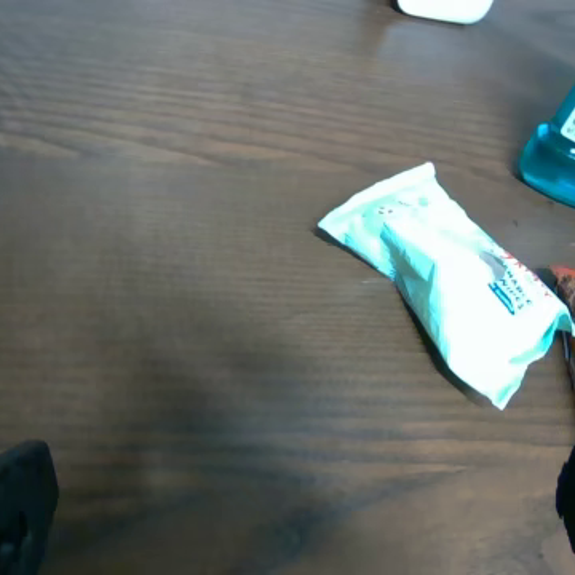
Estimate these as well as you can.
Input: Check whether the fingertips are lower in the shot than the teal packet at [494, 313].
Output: Yes
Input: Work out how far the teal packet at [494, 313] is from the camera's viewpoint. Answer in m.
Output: 0.229 m
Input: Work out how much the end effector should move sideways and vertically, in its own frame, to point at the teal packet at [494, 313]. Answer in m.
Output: 0.085 m to the right and 0.039 m down
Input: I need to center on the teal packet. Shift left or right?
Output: Right
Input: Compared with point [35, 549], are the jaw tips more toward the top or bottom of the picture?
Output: Top
